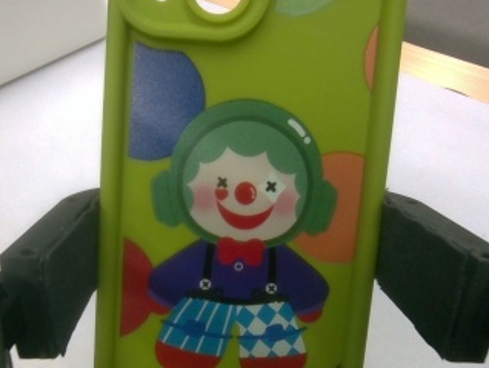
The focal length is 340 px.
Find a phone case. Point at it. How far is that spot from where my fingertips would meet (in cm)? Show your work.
Where the fingertips would meet: at (230, 202), depth ≈ 11.2 cm
Phone case: at (251, 80), depth ≈ 7.4 cm
Ahead = object depth - fingertip depth = 7.4 - 11.2 = -3.8 cm
Right of the fingertips ≈ 0.2 cm
Down from the fingertips ≈ -2.9 cm
Distance = √(ahead² + right² + down²) = √((-3.8)² + 0.2² + (-2.9)²) = 4.8 cm
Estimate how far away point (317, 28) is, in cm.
7.4
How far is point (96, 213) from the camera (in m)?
0.076
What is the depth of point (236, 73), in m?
0.074
